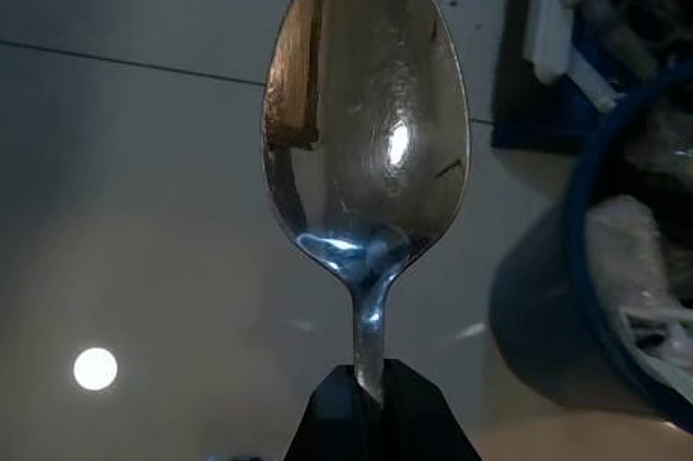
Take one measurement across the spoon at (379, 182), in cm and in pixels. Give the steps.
Physical size ~ 3.9 cm
Endpoints: (266, 182), (466, 182)
Size in the image = 466 - 266 = 200 px
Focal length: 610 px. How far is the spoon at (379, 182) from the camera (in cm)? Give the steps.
Depth = focal length * physical size / size in the image = 610 * 3.9 / 200 = 11.9 cm
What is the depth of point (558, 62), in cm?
62.8
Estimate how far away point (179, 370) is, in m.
0.650
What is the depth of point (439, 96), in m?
0.115
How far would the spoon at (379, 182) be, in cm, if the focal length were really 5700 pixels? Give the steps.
Depth = focal length * physical size / size in the image = 5700 * 3.9 / 200 = 111.2 cm
